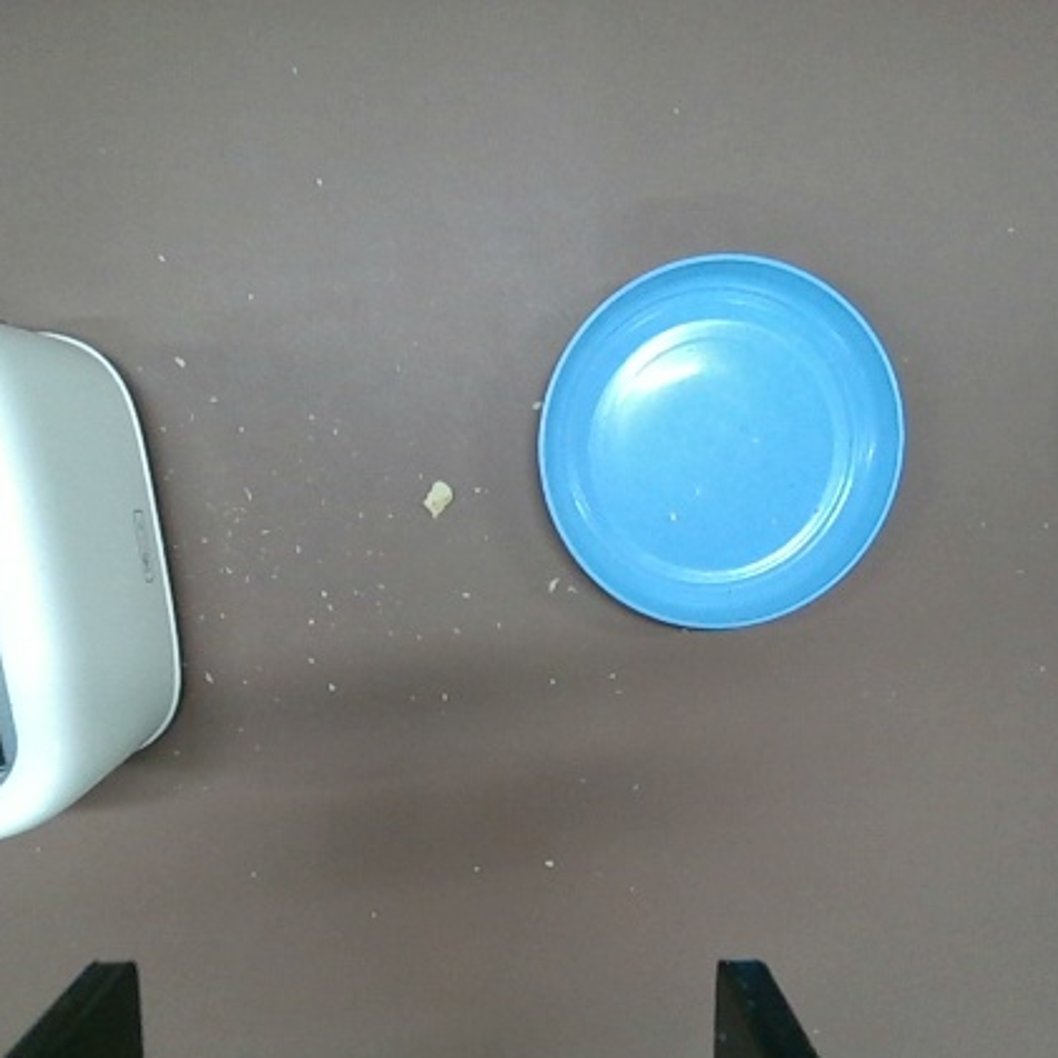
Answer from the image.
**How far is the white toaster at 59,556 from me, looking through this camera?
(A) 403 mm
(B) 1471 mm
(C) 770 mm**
A

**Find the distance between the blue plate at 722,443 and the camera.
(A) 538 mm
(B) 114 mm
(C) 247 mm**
A

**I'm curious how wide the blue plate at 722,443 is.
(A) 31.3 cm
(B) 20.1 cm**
B

